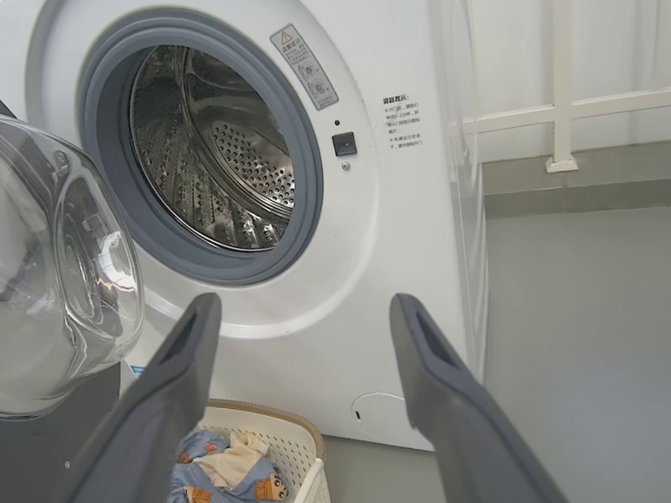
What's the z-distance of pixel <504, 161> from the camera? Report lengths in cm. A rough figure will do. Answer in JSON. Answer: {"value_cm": 116}
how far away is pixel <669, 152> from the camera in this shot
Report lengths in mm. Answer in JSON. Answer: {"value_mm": 1033}
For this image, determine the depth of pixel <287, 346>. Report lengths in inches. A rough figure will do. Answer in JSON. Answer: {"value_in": 22}
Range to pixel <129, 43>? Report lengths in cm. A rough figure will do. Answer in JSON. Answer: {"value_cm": 41}
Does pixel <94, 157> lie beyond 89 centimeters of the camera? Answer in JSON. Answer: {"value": false}
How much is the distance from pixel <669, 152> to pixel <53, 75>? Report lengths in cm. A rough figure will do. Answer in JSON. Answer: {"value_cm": 124}
